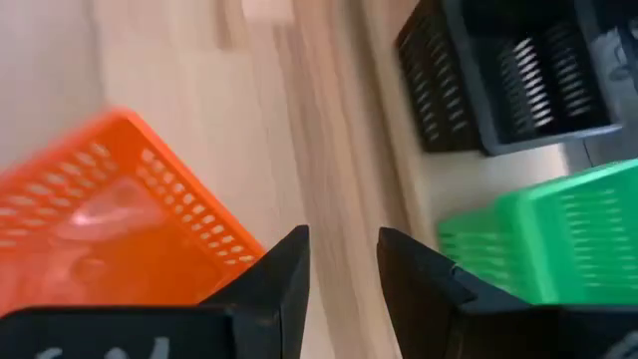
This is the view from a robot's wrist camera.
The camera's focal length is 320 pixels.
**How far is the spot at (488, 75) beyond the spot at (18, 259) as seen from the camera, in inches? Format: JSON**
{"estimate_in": 5.1}

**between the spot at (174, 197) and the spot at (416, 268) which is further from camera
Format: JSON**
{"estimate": "spot at (174, 197)"}

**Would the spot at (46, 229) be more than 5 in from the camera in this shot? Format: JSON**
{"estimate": true}

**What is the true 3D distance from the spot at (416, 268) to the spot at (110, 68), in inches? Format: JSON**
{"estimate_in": 7.9}

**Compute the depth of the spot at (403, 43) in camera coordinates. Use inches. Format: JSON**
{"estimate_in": 8.7}

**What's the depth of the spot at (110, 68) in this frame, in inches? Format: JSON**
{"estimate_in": 7.3}

